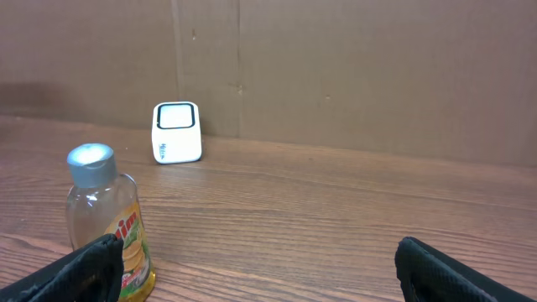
Q1. For avoiding the label seen at [126, 226], which lateral direction is correct for the gripper?
A1. right

Q2. What is the camera-frame offset (left/right, up/down, forward/back) of the bottle seen at [103, 205] relative to the label seen at [126, 226]?
A2. 10 mm left, 21 mm up and 16 mm back

